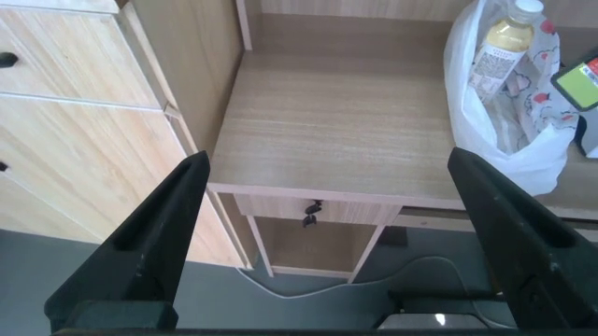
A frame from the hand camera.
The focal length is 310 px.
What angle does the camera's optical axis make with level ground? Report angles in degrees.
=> 56
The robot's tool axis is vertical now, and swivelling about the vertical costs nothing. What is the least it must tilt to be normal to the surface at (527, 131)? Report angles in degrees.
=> 88
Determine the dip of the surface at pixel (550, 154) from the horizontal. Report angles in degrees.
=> 60
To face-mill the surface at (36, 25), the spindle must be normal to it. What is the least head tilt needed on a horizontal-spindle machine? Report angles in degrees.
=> 2
